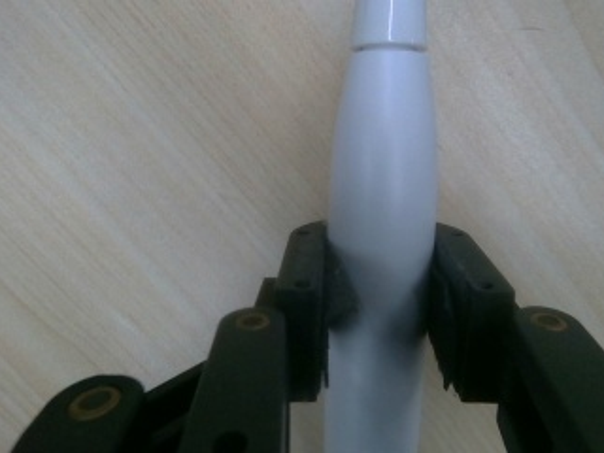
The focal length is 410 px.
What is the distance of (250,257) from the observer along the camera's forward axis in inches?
4.85

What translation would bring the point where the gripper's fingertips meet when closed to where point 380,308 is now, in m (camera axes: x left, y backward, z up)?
(0.002, 0.027, -0.011)

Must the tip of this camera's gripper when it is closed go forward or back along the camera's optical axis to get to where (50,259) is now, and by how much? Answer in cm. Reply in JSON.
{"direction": "forward", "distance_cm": 2.0}

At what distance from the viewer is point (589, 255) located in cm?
11.1

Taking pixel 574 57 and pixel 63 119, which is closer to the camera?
pixel 574 57

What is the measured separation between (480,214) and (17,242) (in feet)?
0.451

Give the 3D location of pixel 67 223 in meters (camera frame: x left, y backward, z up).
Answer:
(0.069, -0.127, 0.001)

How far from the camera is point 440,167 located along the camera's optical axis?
11.0 centimetres

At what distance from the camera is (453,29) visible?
10.1cm

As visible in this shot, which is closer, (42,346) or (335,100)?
(335,100)

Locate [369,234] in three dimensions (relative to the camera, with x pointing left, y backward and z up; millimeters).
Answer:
(-14, -82, -2)

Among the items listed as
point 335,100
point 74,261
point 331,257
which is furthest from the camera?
point 74,261

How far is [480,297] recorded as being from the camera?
0.225 ft

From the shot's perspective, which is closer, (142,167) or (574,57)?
(574,57)

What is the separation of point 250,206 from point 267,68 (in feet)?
0.124

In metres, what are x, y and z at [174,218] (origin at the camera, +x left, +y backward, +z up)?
(0.037, -0.123, 0.002)

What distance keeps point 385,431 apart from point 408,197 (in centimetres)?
5.5

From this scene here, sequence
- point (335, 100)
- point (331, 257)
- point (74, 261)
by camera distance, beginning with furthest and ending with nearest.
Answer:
point (74, 261)
point (335, 100)
point (331, 257)

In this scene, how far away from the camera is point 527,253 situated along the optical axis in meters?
0.113

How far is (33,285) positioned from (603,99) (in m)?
0.173

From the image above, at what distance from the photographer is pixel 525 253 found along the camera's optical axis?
0.113 meters

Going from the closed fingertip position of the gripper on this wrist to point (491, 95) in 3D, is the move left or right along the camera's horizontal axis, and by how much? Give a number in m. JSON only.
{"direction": "right", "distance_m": 0.031}

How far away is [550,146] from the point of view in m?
0.105

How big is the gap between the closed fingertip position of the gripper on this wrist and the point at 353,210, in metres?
0.031

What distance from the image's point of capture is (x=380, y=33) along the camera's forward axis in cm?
7.9

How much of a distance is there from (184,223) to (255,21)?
0.059 meters
